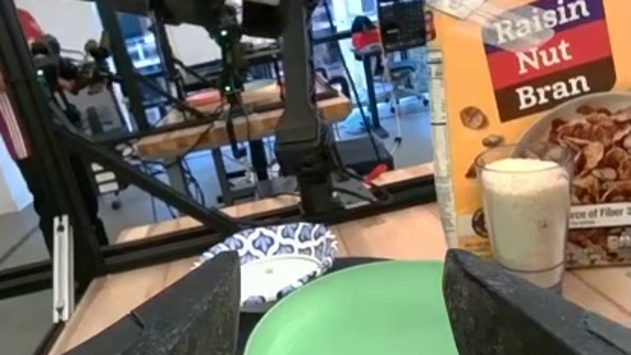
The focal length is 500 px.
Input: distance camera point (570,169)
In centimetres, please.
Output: Roughly 43.5 cm from the viewpoint.
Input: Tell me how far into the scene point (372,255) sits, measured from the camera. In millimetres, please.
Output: Estimated at 640 mm.
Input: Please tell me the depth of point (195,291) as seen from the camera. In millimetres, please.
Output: It's roughly 82 mm from the lens.
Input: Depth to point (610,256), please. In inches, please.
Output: About 20.4 in from the camera.
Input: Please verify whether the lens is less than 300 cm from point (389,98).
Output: nope
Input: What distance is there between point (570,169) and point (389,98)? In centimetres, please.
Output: It's about 436.9 cm.
